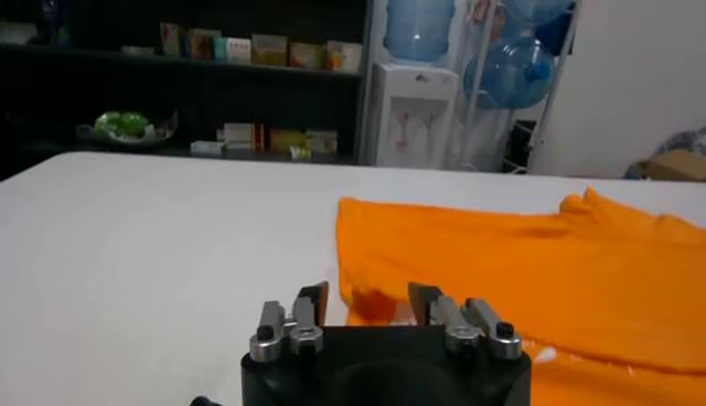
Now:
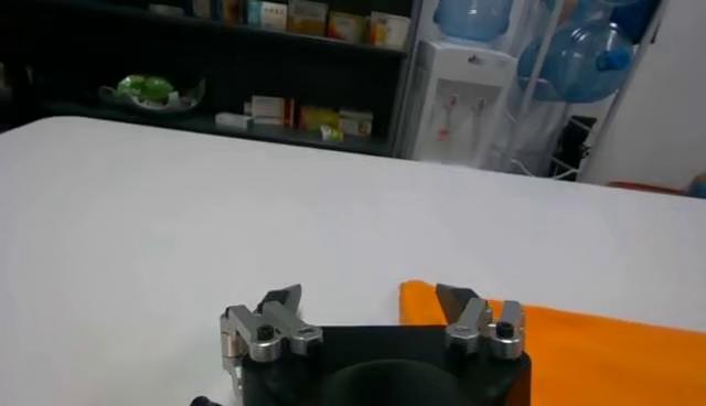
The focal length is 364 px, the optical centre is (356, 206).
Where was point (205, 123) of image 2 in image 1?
[181, 151]
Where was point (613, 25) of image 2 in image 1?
[537, 42]
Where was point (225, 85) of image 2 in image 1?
[197, 115]
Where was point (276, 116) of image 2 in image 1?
[247, 140]
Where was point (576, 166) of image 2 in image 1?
[524, 164]
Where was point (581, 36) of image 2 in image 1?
[511, 52]
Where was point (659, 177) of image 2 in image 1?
[599, 168]
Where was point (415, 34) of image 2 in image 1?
[367, 59]
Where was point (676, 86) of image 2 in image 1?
[601, 89]
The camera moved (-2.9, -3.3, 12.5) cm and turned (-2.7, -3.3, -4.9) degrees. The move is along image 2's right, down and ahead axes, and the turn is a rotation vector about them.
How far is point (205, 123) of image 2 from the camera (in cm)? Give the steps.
Same point in image 1: (181, 151)
Lens distortion: small
With the camera's turn undone = (181, 151) rotated by (2.7, 3.3, 4.9) degrees = (211, 121)
Shift in x = 211 - 205 = 6 px, too small to triangulate
Depth by eye ≈ 145.7 cm
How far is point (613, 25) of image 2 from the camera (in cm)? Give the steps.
Same point in image 1: (537, 42)
Lens distortion: small
With the camera's turn undone = (537, 42) rotated by (2.7, 3.3, 4.9) degrees = (583, 33)
Shift in x = 583 - 613 = -30 px
Pixels from centre = 583 - 356 = 227 px
Depth = (focal length * move right - pixels from centre * move ahead) / shift = (364 * (-2.9) - 227 * 12.5) / (-30) = (-1055.6 - 2837.5) / (-30) = -3893.1 / (-30) = 129.8 cm
